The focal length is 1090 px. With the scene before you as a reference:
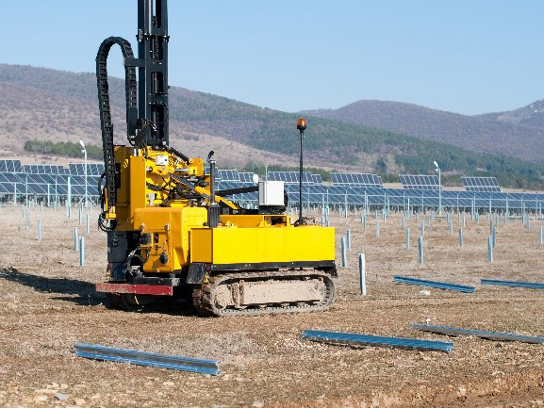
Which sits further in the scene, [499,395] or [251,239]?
[251,239]

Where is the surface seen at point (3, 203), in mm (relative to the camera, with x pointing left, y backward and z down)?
(19117, -77219, -67)

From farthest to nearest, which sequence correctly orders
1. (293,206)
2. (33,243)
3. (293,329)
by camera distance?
(293,206), (33,243), (293,329)

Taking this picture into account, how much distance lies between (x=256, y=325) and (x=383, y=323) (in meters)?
1.96

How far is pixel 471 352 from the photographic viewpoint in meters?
14.1

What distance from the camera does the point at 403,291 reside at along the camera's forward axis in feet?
74.3

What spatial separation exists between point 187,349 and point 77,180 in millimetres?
58447

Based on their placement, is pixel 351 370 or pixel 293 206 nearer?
pixel 351 370

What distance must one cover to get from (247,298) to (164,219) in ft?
6.18

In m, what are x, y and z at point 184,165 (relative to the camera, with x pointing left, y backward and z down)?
(1.56, -19.33, -0.69)

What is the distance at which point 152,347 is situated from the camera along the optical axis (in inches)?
571

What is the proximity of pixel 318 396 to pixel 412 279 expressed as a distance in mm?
13353

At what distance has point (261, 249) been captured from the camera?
697 inches

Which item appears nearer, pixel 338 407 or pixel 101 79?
pixel 338 407

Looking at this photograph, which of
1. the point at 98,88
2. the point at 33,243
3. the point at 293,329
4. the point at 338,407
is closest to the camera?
the point at 338,407

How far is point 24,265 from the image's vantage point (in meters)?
27.8

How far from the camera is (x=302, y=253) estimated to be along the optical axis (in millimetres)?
18148

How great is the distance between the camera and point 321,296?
18.4 meters

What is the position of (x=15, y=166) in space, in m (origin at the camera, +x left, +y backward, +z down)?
(18.17, -76.92, -2.67)

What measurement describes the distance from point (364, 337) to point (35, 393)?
16.3 feet

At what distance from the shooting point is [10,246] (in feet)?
110

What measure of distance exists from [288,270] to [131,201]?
2973mm

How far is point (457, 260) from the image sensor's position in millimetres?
32348
